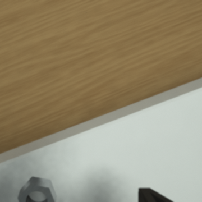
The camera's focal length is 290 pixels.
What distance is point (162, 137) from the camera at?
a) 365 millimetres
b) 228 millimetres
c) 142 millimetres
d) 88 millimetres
b
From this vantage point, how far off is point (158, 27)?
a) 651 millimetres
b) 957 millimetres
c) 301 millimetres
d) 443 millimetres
b
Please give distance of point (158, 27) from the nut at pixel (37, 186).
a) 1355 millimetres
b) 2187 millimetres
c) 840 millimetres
c
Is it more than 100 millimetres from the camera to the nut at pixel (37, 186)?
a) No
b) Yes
b
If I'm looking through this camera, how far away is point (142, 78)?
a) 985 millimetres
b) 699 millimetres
a
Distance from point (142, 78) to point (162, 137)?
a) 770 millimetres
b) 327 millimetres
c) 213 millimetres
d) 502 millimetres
a
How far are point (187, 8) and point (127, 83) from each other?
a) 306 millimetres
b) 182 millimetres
a
